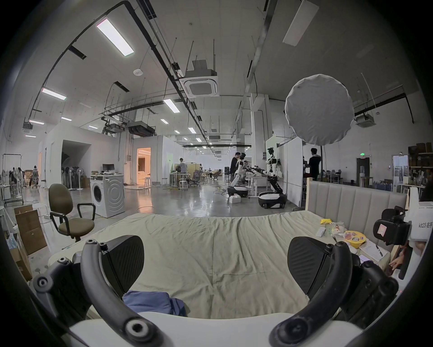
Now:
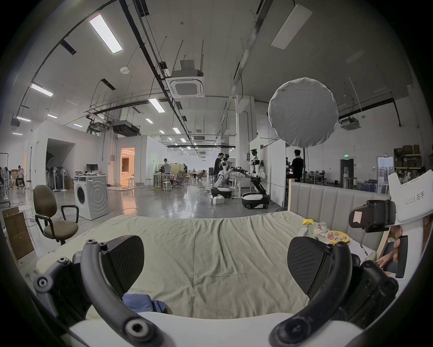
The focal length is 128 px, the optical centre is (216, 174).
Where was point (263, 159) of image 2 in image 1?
[280, 158]
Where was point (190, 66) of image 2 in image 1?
[203, 66]
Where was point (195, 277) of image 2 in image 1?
[214, 276]
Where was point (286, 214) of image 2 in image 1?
[304, 213]
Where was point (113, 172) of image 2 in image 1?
[129, 172]
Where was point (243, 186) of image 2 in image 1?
[259, 185]
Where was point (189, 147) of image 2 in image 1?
[204, 146]
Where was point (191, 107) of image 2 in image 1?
[206, 107]
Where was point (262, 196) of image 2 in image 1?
[278, 195]
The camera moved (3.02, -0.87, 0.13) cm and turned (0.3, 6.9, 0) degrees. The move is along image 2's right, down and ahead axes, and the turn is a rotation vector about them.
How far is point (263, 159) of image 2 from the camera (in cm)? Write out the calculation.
In image 1: (280, 158)
Lens distortion: too large to triangulate
Depth by eye ≈ 428.5 cm
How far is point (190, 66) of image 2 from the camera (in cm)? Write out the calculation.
In image 1: (203, 66)
Lens distortion: too large to triangulate
Depth by eye ≈ 383.2 cm
